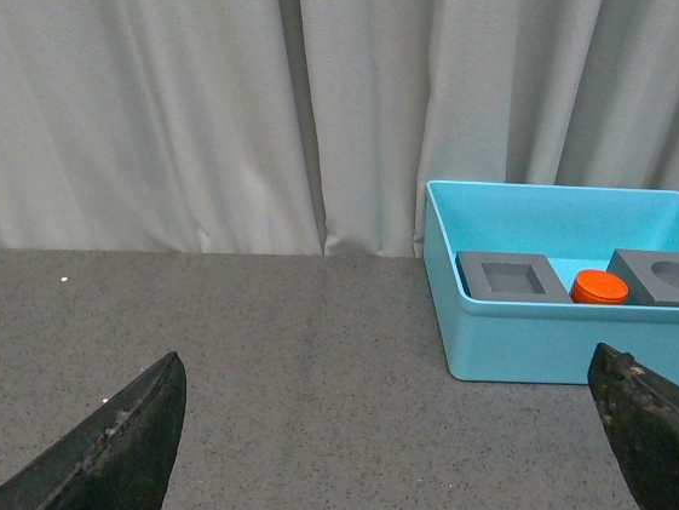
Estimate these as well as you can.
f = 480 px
How far is point <188, 113> from where the picture was taken? No need to be exact. -> I'd say 54 centimeters.
What's the distance to point <255, 408> from the camera position? No need to be exact. -> Its depth is about 42 centimeters.
Is point <529, 47> located more distant from the camera compared to point <180, 414>? (Y/N) -> Y
Report the depth value at point <472, 356>. No need to be exact. -> Point <472, 356> sits about 43 centimeters away.
